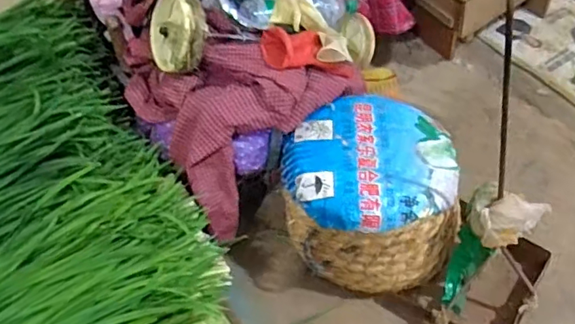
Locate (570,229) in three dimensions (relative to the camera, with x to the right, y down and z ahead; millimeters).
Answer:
(560, 133, 1022)

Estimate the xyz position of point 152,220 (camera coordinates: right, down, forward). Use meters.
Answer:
(-0.209, 0.090, 0.799)

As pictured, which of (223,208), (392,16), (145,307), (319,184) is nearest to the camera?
(145,307)

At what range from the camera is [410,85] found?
1320mm

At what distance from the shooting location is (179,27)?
81.5 cm

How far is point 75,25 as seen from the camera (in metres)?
1.035

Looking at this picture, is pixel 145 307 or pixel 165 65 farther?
pixel 165 65

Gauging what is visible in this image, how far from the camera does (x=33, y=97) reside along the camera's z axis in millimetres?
883

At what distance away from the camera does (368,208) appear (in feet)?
2.596

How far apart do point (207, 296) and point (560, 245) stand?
0.695m

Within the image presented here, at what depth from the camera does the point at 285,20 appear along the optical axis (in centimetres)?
91.4

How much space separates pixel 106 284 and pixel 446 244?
0.558 metres

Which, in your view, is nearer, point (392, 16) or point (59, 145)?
point (59, 145)

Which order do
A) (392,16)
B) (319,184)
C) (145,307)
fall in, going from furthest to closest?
(392,16) > (319,184) > (145,307)

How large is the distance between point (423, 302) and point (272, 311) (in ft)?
0.908

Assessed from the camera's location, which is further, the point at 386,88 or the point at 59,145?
the point at 386,88

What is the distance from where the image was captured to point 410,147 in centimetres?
86.0

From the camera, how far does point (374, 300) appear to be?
3.139 ft

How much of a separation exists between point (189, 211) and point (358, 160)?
0.289 meters

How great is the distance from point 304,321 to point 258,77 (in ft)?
1.456

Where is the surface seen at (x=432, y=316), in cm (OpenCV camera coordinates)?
(24.7, 26.3, 87.8)

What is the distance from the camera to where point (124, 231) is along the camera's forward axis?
0.753 metres

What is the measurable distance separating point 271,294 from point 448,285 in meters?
0.319
